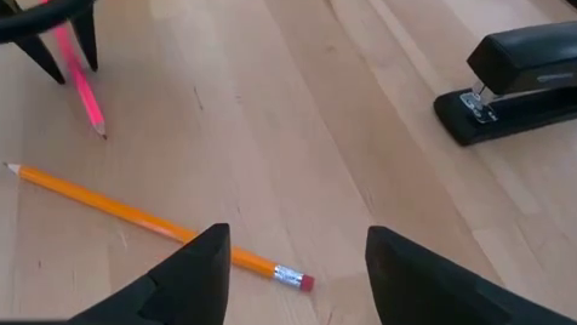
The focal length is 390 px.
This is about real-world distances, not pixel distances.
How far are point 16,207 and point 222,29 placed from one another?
18.9 cm

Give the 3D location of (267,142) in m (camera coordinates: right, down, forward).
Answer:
(-0.013, -0.012, 0.239)

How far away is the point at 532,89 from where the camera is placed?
0.725 feet

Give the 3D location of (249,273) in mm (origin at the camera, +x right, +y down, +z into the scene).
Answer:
(-20, 54, 189)

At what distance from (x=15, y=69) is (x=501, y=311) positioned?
12.56 inches

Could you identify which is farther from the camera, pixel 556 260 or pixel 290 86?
pixel 290 86

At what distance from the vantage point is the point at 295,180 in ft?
0.734

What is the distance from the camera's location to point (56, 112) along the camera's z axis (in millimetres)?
245

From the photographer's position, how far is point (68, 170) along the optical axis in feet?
0.718

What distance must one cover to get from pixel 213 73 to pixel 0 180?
14.7cm

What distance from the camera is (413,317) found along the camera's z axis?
0.263ft

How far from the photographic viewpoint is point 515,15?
1.078ft

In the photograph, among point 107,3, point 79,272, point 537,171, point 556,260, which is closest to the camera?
point 79,272

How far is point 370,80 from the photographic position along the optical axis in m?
0.276

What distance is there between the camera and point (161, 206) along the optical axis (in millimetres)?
208

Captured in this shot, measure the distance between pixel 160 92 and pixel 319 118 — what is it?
0.107 meters

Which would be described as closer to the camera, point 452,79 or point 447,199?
point 447,199

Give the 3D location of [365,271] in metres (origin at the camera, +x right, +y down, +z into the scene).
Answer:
(0.038, 0.054, 0.194)

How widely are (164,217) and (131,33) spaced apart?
167 millimetres

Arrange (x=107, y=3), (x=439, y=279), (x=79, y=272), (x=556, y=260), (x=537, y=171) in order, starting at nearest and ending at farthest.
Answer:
(x=439, y=279), (x=79, y=272), (x=556, y=260), (x=537, y=171), (x=107, y=3)

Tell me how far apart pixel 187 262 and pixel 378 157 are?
0.175 m

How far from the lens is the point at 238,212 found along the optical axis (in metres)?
0.209

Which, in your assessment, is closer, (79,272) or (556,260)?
(79,272)
